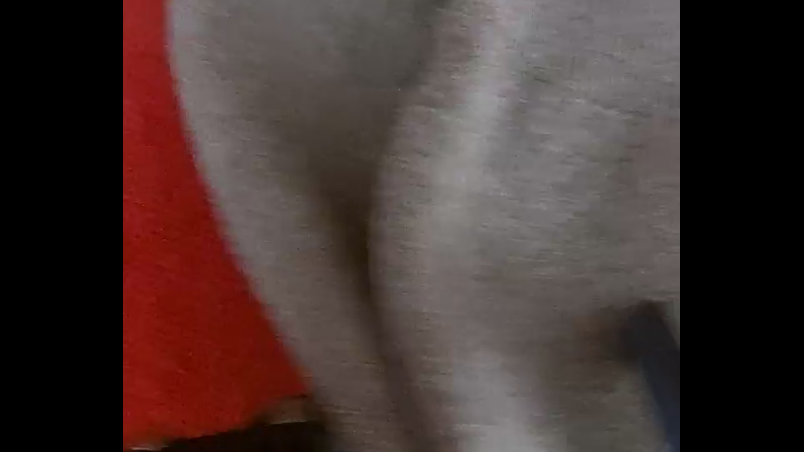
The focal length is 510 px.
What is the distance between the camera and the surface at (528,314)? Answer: Roughly 118 mm.
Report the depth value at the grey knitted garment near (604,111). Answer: Roughly 123 mm.
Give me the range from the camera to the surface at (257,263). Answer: Roughly 118 mm.
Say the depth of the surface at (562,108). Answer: Roughly 122 mm.
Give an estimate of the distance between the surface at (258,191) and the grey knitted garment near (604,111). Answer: Roughly 89 mm.
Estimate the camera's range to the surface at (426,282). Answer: Roughly 114 mm.
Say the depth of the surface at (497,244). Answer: Roughly 119 mm.
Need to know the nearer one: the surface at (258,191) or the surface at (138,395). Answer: The surface at (258,191).
